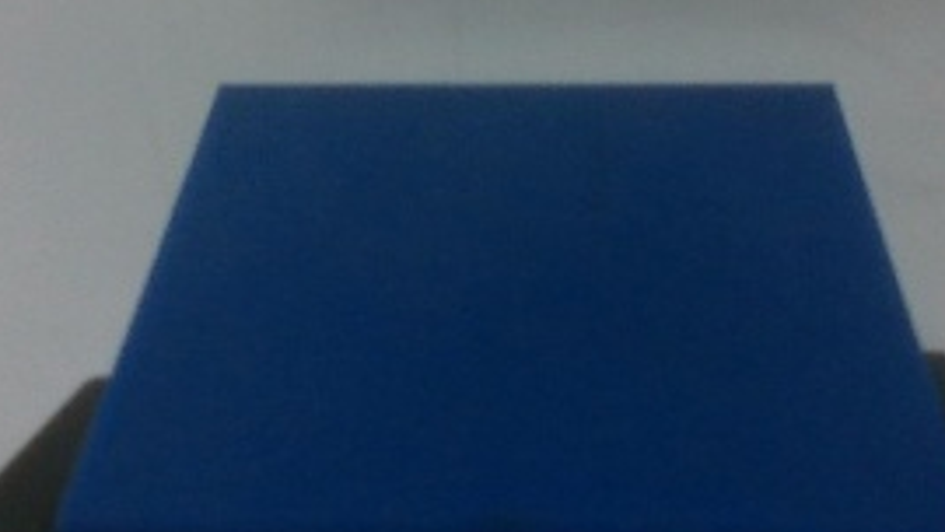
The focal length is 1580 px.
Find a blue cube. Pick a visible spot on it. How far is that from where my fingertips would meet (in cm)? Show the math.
Where the fingertips would meet: pixel (530, 507), depth ≈ 11.9 cm
Blue cube: pixel (523, 467), depth ≈ 9.5 cm
Ahead = object depth - fingertip depth = 9.5 - 11.9 = -2.4 cm
Right of the fingertips ≈ -0.1 cm
Down from the fingertips ≈ -0.9 cm
Distance = √(ahead² + right² + down²) = √((-2.4)² + (-0.1)² + (-0.9)²) = 2.6 cm
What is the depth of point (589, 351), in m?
0.10
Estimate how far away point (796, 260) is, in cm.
11.2
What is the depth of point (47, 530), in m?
0.09
